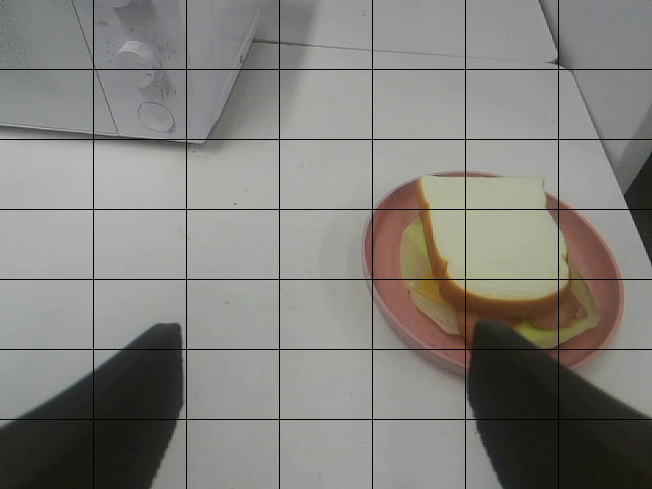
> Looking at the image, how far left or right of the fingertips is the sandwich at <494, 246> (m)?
0.136 meters to the right
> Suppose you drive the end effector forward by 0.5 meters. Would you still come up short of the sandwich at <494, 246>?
no
